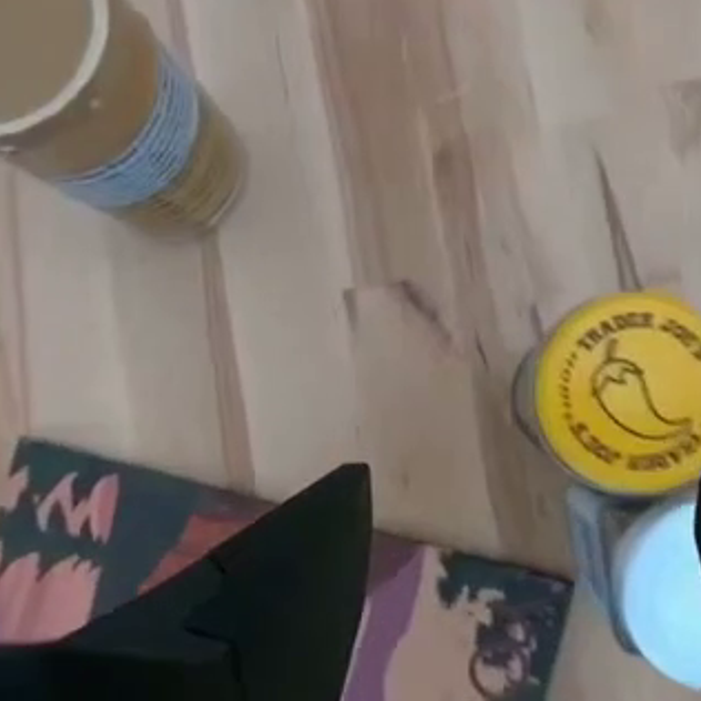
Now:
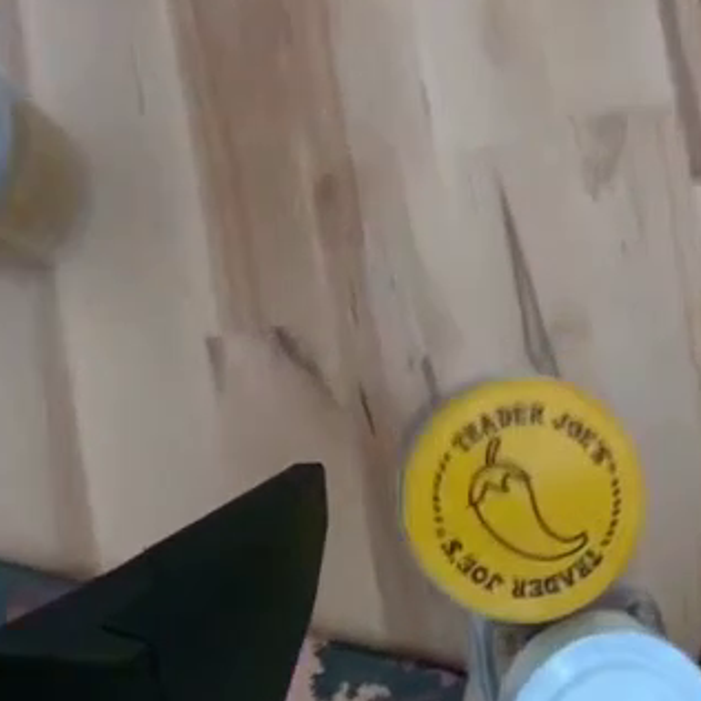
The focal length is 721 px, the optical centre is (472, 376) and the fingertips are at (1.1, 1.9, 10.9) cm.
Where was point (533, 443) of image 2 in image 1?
[645, 343]
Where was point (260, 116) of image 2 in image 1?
[385, 99]
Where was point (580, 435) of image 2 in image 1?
[684, 337]
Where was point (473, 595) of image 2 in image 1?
[596, 469]
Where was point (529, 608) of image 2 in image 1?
[642, 480]
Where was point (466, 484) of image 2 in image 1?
[590, 377]
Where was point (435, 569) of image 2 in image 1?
[565, 448]
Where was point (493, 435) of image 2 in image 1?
[611, 336]
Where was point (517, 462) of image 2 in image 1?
[632, 359]
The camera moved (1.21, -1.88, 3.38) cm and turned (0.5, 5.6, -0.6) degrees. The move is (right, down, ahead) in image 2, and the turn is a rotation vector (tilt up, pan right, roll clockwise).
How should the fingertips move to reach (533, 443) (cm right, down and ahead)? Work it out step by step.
Match in image 1: (645, 343)
Lens distortion: small
With the camera's turn undone = (645, 343) rotated by (-0.5, -5.6, 0.6) degrees = (572, 351)
Shift in y = 351 − 443 = -92 px
Pixels from centre = 351 − 376 = -25 px
Depth = (focal length × move down − pixels from centre × move ahead) / shift = (721 × (-1.88) − (-25) × 3.38) / (-92) = (-1355.48 − (-84.5)) / (-92) = -1270.98 / (-92) = 13.8 cm
Right of the camera = (x − centre x) × depth / focal length = (533 − 472) × 13.8 / 721 = 1.2 cm
Down from the camera = (y − centre y) × depth / focal length = (443 − 376) × 13.8 / 721 = 1.3 cm
Offset = (right, down, depth) − fingertips = (1.2, 1.3, 13.8) − (1.1, 1.9, 10.9) = (0.1, -0.6, 2.9) cm
Would the fingertips close on that exact spot? no
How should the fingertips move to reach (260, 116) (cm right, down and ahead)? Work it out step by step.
Match in image 1: (385, 99)
Lens distortion: small
With the camera's turn undone = (385, 99) rotated by (-0.5, -5.6, 0.6) degrees = (316, 100)
Shift in x = 316 − 260 = 56 px
Pixels from centre = 316 − 472 = -156 px
Depth = (focal length × move right − pixels from centre × move ahead) / shift = (721 × 1.21 − (-156) × 3.38) / 56 = (872.41 − (-527.28)) / 56 = 1399.69 / 56 = 25.0 cm
Right of the camera = (x − centre x) × depth / focal length = (260 − 472) × 25.0 / 721 = -7.4 cm
Down from the camera = (y − centre y) × depth / focal length = (116 − 376) × 25.0 / 721 = -9.0 cm
Offset = (right, down, depth) − fingertips = (-7.4, -9.0, 25.0) − (1.1, 1.9, 10.9) = (-8.5, -10.9, 14.1) cm
Would the fingertips close on that exact spot? no
